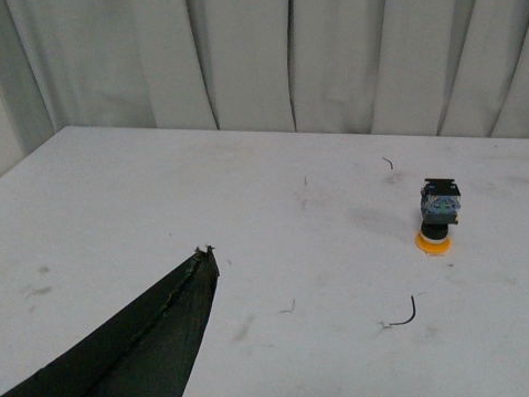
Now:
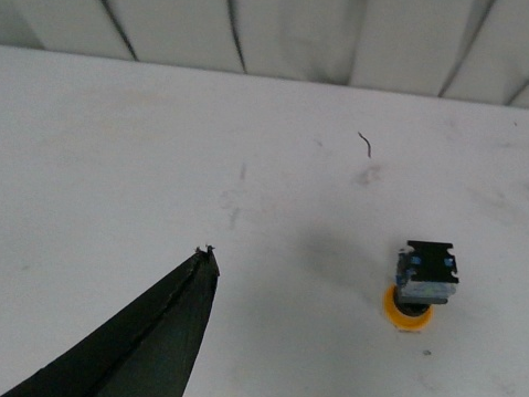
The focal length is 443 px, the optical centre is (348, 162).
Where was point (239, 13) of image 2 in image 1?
[295, 84]
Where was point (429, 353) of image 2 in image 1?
[452, 265]
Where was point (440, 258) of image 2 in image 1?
[447, 186]
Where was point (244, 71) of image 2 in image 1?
[295, 130]
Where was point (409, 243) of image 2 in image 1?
[425, 180]
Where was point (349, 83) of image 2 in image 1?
[371, 131]
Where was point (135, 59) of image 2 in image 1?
[218, 128]
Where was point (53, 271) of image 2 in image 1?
[188, 236]
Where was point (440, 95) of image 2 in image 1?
[437, 134]
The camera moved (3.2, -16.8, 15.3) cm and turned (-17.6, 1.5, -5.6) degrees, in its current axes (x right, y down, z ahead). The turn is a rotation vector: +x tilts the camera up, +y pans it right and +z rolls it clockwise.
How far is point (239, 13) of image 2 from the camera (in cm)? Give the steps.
Same point in image 1: (295, 84)
Lens distortion: small
Corrected for the turn = (295, 84) rotated by (17.6, -1.5, 5.6) degrees = (292, -76)
Shift in y = -76 − 13 = -89 px
Pixels from centre = -76 − 162 = -238 px
Depth = (focal length × move down − pixels from centre × move ahead) / shift = (443 × (-16.8) − (-238) × 15.3) / (-89) = (-7442.4 − (-3641.4)) / (-89) = -3801 / (-89) = 42.7 cm
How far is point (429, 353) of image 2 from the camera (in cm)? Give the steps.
Same point in image 1: (452, 265)
Lens distortion: small
Corrected for the turn = (452, 265) rotated by (17.6, -1.5, 5.6) degrees = (434, 136)
Shift in y = 136 − 353 = -217 px
Pixels from centre = 136 − 162 = -26 px
Depth = (focal length × move down − pixels from centre × move ahead) / shift = (443 × (-16.8) − (-26) × 15.3) / (-217) = (-7442.4 − (-397.8)) / (-217) = -7044.6 / (-217) = 32.5 cm
